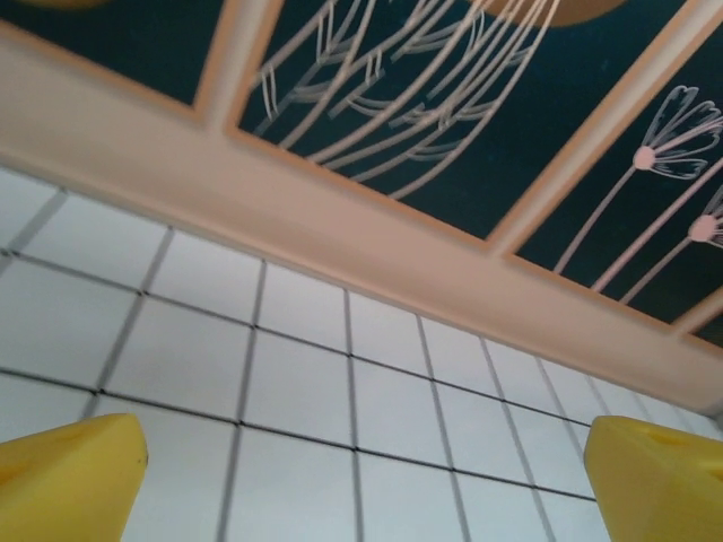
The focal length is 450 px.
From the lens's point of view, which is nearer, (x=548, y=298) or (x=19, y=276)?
(x=19, y=276)

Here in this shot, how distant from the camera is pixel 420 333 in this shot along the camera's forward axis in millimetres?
533

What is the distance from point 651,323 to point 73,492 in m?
0.746

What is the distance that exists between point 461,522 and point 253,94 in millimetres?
420

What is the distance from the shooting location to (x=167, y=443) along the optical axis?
302 millimetres

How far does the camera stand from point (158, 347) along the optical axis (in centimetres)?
35.2

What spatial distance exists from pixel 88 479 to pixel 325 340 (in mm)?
375

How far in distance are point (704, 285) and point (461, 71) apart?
1.538 ft

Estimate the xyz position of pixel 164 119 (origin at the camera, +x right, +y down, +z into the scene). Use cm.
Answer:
(-18.6, -14.7, 42.4)

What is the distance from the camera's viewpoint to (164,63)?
39.3cm

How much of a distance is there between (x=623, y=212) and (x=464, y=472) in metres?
0.350

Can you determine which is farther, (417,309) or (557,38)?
(417,309)

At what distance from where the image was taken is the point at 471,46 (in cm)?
39.8

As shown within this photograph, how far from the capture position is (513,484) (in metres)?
0.429

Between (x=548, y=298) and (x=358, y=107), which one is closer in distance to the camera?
(x=358, y=107)

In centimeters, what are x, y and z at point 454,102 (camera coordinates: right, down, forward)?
(9.2, -16.5, 42.9)

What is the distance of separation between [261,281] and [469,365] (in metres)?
0.264

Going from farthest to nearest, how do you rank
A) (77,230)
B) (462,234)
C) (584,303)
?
(584,303), (462,234), (77,230)

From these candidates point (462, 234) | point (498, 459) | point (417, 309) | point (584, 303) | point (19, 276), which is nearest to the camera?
point (19, 276)

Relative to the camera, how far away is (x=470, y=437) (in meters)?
0.448

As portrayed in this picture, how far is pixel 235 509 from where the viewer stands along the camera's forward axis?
29.3 cm

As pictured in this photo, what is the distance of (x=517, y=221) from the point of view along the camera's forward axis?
0.520m

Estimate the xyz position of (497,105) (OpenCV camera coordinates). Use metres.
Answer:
(0.135, -0.164, 0.433)
